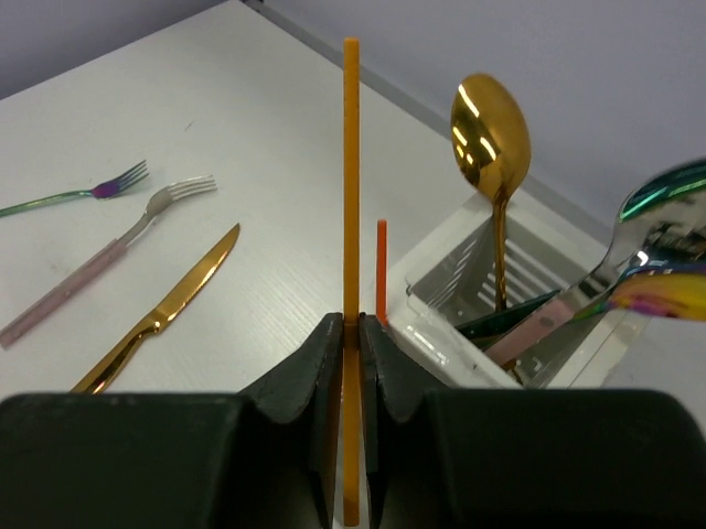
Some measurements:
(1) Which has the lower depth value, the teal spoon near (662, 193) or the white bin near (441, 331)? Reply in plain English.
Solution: Measured from the camera, the closer of the teal spoon near (662, 193) and the white bin near (441, 331) is the teal spoon.
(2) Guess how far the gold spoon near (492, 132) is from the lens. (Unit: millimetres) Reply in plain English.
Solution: The gold spoon near (492, 132) lies at roughly 225 millimetres from the camera.
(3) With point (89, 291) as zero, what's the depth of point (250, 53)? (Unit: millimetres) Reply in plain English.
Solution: Seen from the camera, point (250, 53) lies further off than point (89, 291) by about 179 millimetres.
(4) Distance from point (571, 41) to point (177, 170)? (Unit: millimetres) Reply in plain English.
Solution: The estimated distance from point (571, 41) to point (177, 170) is 371 millimetres.
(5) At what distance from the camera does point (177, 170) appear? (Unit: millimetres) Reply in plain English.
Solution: Point (177, 170) appears at a camera distance of 436 millimetres.
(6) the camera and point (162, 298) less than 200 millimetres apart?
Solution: no
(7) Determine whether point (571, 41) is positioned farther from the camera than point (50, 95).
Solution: no
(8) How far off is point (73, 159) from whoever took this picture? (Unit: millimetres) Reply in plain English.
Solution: Point (73, 159) has a depth from the camera of 446 millimetres.
